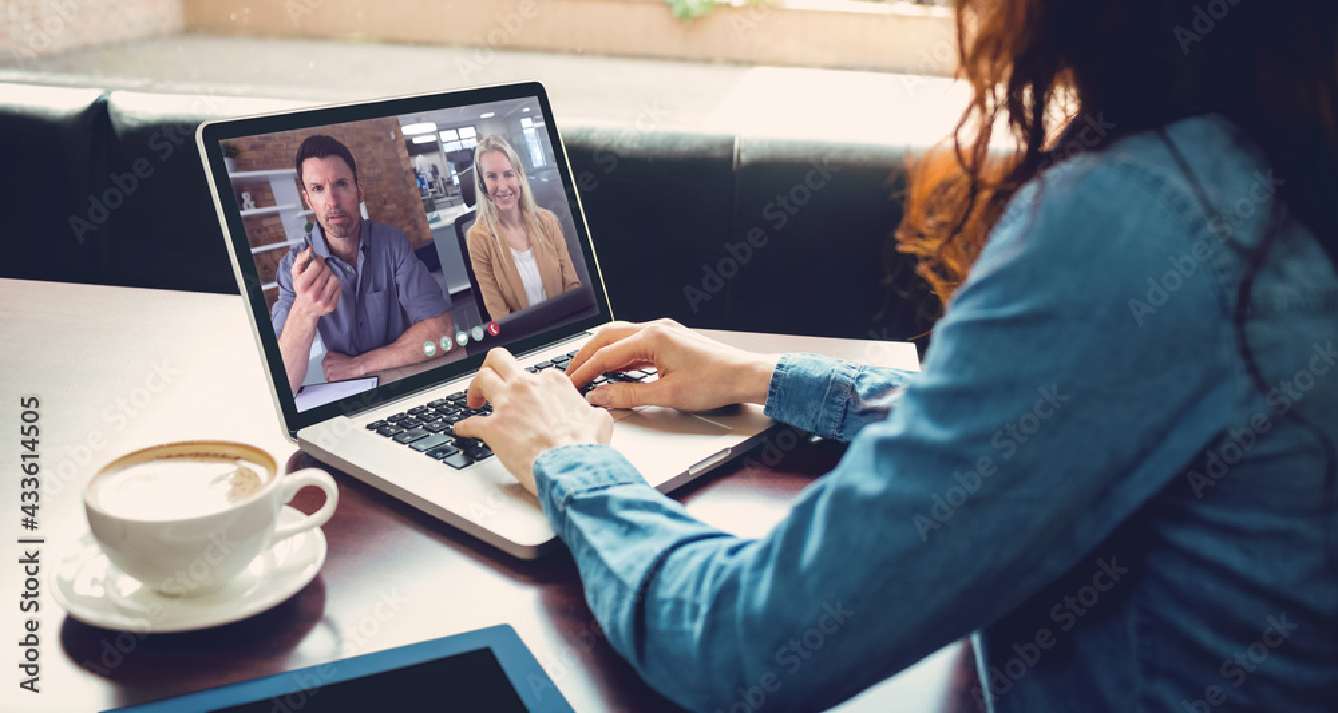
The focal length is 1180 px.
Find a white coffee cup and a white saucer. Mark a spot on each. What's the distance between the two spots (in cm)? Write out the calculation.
White coffee cup: pixel (194, 511), depth ≈ 64.2 cm
White saucer: pixel (185, 613), depth ≈ 64.5 cm
Difference across the image ≈ 5.6 cm
Depth difference = 64.5 - 64.2 = 0.3 cm
Straight-line distance = √(difference across the image² + depth difference²) = √(5.6² + 0.3²) = 5.6 cm
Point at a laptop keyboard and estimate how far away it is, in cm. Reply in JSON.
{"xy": [455, 411], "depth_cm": 88.6}
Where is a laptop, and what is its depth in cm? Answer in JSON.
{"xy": [428, 280], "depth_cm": 93.9}
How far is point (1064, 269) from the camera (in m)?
0.519
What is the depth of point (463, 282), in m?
0.961
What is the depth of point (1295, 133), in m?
0.552
